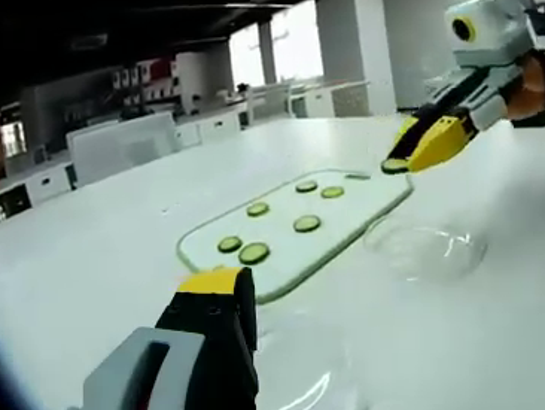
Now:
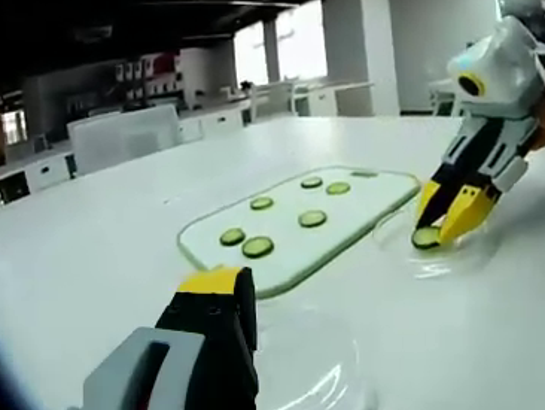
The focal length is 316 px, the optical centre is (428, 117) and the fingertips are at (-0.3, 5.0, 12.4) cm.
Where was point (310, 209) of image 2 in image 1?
[305, 214]
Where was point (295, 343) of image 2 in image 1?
[289, 347]
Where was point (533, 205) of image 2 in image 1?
[527, 201]
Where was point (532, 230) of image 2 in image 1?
[526, 228]
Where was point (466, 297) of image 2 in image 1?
[459, 300]
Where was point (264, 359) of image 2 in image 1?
[263, 361]
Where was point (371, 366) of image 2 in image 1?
[364, 369]
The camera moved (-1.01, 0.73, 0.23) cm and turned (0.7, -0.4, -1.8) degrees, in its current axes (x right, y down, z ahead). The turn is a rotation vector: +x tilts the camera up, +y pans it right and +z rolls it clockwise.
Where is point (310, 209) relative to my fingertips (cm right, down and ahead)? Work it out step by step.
Match in image 1: (305, 214)
Lens distortion: too large to triangulate
Depth by eye: about 34.0 cm
Right of the camera: about -13.9 cm
Down from the camera: about 10.8 cm
From the fingertips = (right, down, depth) - fingertips = (-13.9, 10.8, 34.0) - (-0.3, 5.0, 12.4) = (-13.6, 5.8, 21.6) cm
Between the fingers? no
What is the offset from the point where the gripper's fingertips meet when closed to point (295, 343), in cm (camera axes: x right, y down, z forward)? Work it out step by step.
Match in image 1: (289, 347)
Lens distortion: too large to triangulate
Depth by eye: about 14.8 cm
Right of the camera: about -8.4 cm
Down from the camera: about 14.3 cm
From the fingertips = (right, down, depth) - fingertips = (-8.4, 14.3, 14.8) - (-0.3, 5.0, 12.4) = (-8.1, 9.3, 2.4) cm
Between the fingers? no
